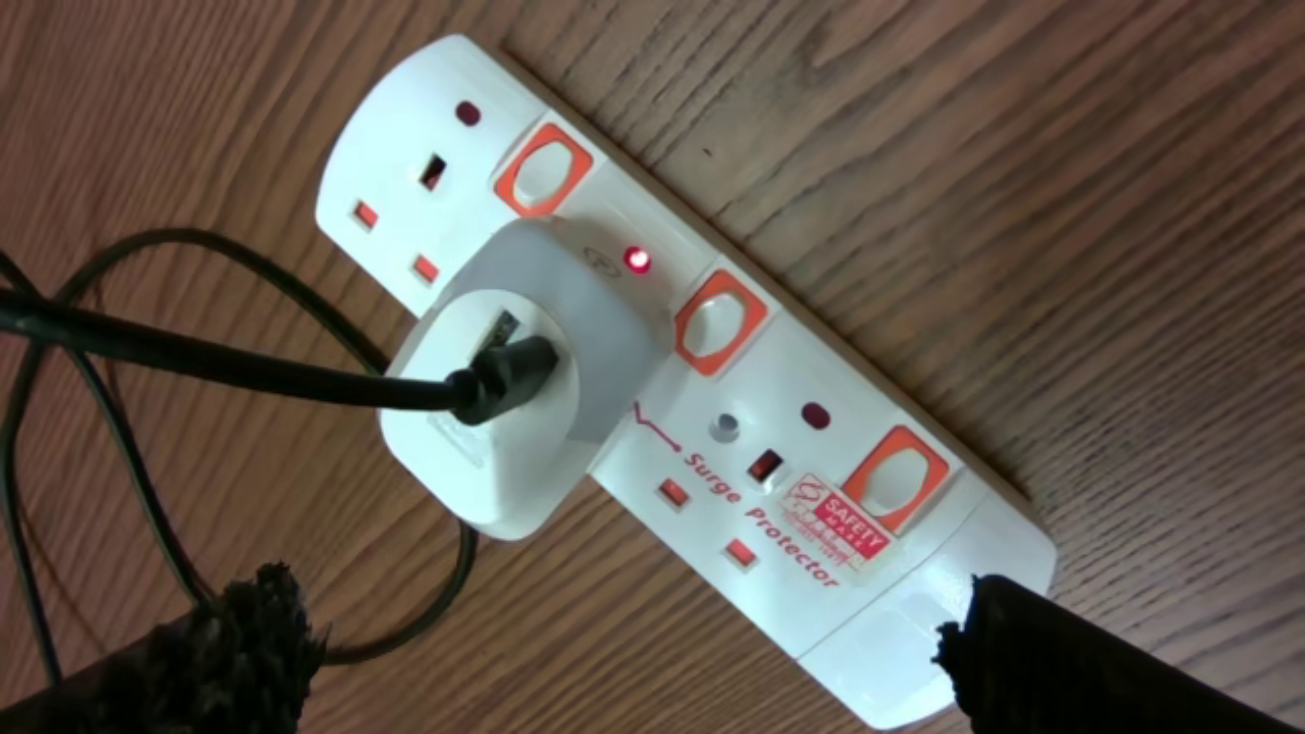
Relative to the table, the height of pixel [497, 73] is 1.9 cm.
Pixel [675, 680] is 0.0 cm above the table.
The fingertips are 9.4 cm off the table.
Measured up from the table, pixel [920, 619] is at 2.6 cm.
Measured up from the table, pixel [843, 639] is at 2.6 cm.
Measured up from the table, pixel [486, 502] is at 5.9 cm.
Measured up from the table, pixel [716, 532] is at 2.6 cm.
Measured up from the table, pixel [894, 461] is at 2.3 cm.
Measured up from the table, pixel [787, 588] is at 2.6 cm.
